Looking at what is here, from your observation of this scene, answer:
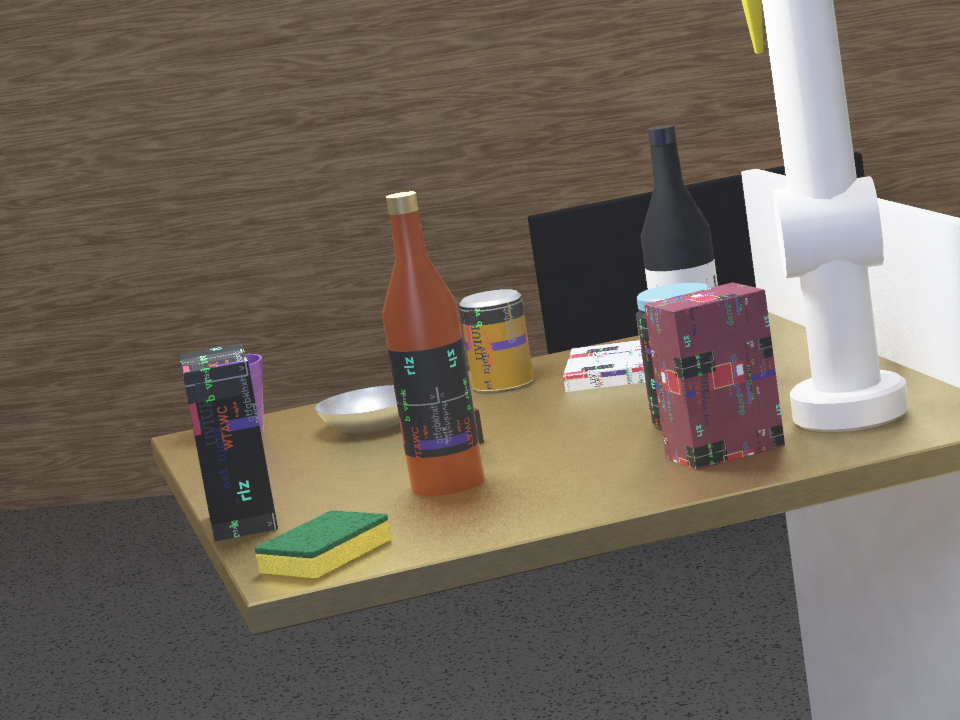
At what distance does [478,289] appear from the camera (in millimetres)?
5832

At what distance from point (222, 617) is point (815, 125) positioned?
3032 millimetres

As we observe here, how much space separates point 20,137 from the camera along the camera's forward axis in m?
5.962

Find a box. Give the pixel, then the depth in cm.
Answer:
(228, 441), 221.1 cm

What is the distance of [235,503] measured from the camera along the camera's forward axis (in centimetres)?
222.4

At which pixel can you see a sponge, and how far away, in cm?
[323,544], 206.8 cm

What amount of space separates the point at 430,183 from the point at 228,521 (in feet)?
11.860

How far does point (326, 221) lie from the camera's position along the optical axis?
230.82 inches

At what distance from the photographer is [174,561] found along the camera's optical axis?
5.502 m

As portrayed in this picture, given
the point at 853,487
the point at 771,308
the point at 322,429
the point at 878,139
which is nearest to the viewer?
the point at 853,487

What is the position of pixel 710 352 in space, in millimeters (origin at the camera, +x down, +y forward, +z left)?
(-7, 2200, -225)

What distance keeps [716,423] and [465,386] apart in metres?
0.254

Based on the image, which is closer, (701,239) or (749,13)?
(701,239)

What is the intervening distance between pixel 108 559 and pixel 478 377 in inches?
122.88

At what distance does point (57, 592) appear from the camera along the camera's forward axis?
5.398 m

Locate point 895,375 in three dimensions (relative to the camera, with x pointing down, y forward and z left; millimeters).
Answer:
(16, 2314, -426)

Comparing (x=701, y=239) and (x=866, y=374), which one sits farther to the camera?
(x=701, y=239)

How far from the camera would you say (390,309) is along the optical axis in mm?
2241

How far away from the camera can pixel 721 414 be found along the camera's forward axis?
7.267ft
